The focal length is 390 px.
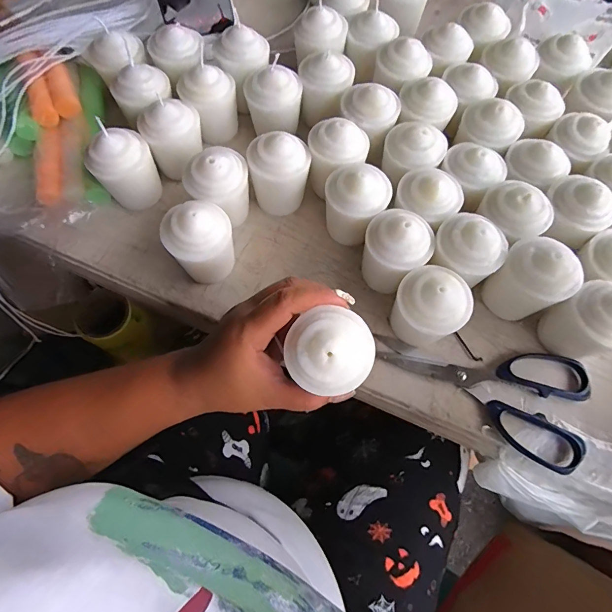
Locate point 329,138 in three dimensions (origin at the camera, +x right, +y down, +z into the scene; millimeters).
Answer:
(21, -152, 351)

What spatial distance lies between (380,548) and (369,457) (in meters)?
0.094

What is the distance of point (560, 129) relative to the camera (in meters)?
0.379

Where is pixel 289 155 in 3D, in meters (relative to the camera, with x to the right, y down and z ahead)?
(-0.014, -0.134, 0.346)

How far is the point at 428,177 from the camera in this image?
1.101 ft

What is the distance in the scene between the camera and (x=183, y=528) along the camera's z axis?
234mm

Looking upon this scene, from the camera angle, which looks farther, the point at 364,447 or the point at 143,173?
the point at 364,447

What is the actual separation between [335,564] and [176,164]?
1.398 ft

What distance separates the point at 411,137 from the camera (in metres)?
0.357

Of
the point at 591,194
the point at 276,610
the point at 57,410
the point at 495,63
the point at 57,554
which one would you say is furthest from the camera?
the point at 495,63

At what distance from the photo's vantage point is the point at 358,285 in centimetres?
36.8

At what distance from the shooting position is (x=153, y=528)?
0.735 ft

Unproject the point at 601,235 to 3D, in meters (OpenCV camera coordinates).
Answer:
(0.254, -0.061, 0.333)

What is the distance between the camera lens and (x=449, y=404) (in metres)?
0.333

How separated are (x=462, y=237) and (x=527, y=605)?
395 mm

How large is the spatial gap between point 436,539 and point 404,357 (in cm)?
22.0

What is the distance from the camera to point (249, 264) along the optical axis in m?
0.376

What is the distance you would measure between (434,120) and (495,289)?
175mm

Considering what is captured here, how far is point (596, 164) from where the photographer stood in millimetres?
360

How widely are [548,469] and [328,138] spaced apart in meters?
0.339

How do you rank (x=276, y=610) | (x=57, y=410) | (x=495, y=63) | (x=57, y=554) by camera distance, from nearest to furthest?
(x=57, y=554) < (x=276, y=610) < (x=57, y=410) < (x=495, y=63)

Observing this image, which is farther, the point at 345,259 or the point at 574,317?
the point at 345,259

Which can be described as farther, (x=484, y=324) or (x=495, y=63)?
(x=495, y=63)
